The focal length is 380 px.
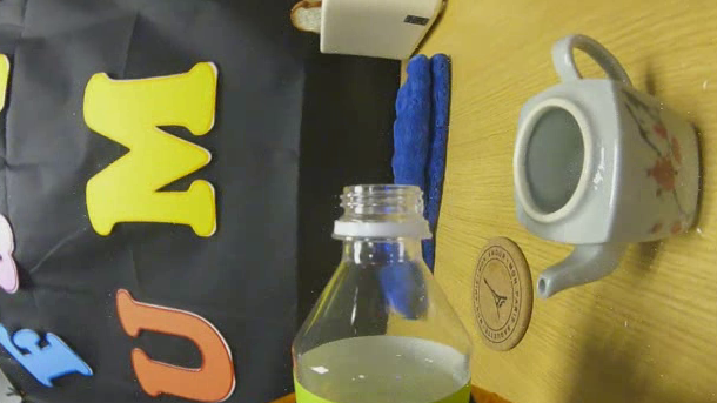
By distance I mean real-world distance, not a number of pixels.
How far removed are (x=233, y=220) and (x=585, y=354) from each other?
568 millimetres

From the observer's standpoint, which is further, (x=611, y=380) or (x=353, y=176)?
(x=353, y=176)

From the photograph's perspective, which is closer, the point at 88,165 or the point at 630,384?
the point at 630,384

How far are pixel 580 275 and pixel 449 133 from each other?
0.294m

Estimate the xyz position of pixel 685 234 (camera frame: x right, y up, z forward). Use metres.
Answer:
(0.131, -0.010, 0.108)

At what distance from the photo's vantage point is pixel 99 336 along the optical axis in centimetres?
65.6

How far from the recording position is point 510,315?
9.19 inches

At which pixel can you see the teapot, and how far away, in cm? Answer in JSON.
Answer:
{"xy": [607, 162], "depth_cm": 9.1}

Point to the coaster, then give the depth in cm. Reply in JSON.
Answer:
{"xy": [502, 294], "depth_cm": 25.0}

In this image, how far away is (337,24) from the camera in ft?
1.413

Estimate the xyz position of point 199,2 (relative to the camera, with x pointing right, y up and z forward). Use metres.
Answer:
(-0.288, 0.415, 0.548)

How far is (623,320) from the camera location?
0.445ft

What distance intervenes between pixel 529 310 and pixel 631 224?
147 mm

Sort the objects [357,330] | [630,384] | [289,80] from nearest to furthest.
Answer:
1. [357,330]
2. [630,384]
3. [289,80]

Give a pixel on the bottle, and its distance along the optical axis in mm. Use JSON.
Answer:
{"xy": [383, 397], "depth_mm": 82}

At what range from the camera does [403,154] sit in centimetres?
44.7

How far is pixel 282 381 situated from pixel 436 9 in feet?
2.486

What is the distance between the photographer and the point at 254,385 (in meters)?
0.659

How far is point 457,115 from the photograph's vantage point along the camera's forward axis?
36.5 cm

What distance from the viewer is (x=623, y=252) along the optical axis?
0.106 meters
